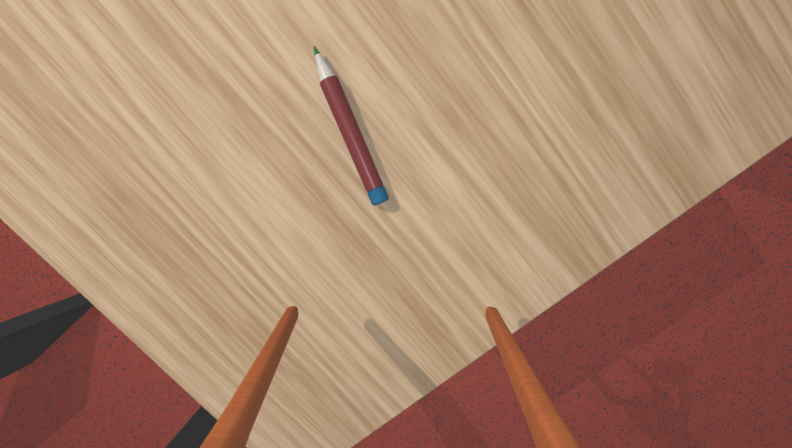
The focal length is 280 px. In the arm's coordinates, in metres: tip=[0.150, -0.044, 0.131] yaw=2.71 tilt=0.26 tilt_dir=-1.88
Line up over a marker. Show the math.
Marker: pixel (350, 132)
Going straight down, the gripper lands at: (394, 283)
Error right in the picture ≈ -0.024 m
Error up in the picture ≈ 0.096 m
Picture right, in the arm's axes = (cos(yaw), sin(yaw)) = (cos(2.71), sin(2.71)) = (-0.908, 0.418)
Picture up, in the arm's axes = (-sin(yaw), cos(yaw)) = (-0.418, -0.908)
Move = error right × picture right + error up × picture up = -0.024 × (-0.908, 0.418) + 0.096 × (-0.418, -0.908) = (-0.018, -0.097) m
New position = tip + move = (0.150, -0.044) + (-0.018, -0.097) = (0.132, -0.141) m
Length of the move = √((-0.018)² + (-0.097)²) = 0.099 m
Already lined up (within 0.02 m)? 0.099 ≥ 0.02, so no
